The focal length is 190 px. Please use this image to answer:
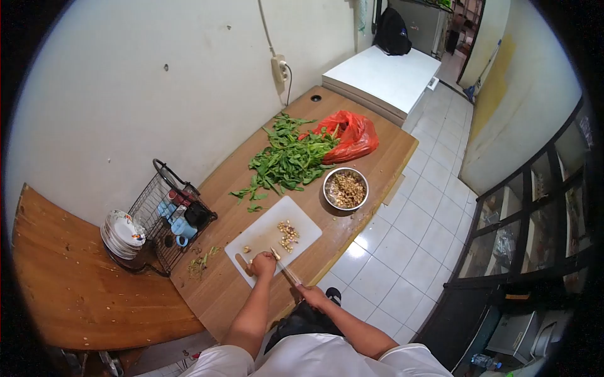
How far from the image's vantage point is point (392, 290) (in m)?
1.213

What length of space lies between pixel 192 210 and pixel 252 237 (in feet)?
0.960

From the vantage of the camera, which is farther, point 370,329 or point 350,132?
point 350,132

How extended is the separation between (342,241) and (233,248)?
0.456m

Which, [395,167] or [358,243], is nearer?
[395,167]

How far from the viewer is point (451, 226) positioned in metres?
1.323

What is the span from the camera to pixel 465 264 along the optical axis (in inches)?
43.02

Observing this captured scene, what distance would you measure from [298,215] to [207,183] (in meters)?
0.498

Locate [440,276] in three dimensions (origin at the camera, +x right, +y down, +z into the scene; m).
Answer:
(1.129, 0.676, 1.166)

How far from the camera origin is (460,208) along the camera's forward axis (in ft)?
4.445

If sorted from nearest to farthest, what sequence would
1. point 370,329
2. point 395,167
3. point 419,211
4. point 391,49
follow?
point 370,329 < point 395,167 < point 391,49 < point 419,211

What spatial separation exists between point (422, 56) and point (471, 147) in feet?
3.390

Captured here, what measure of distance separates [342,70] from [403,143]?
1.993ft

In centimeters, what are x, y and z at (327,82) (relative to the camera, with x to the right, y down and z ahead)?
(16.6, -70.6, 107.2)

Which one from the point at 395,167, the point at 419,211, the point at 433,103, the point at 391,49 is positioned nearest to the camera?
the point at 395,167

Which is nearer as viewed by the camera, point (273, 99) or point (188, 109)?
point (188, 109)

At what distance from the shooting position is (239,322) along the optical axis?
15.19 inches

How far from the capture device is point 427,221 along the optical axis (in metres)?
1.389

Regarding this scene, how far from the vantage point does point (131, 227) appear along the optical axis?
57.3 cm

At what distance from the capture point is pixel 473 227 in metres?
1.196

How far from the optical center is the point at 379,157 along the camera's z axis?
0.861 metres

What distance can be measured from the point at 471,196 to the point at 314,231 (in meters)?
1.756

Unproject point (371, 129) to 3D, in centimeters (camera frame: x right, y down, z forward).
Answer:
(34.0, -31.4, 86.6)
